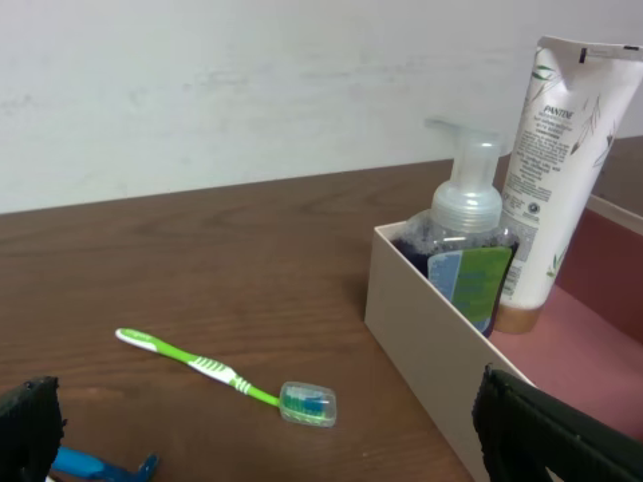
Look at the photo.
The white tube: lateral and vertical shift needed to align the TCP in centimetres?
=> Right 19.3 centimetres; up 4.9 centimetres
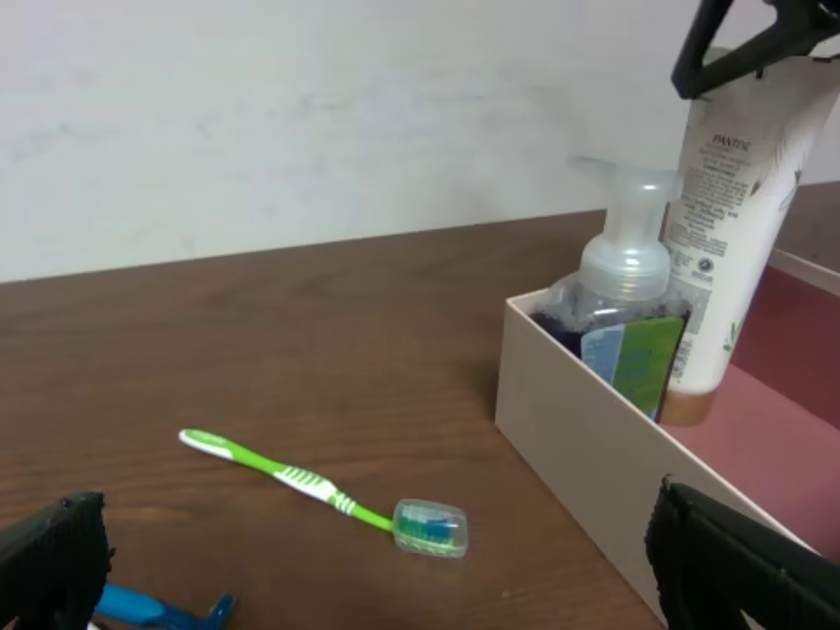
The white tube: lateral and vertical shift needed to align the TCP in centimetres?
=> Right 18.2 centimetres; up 3.9 centimetres
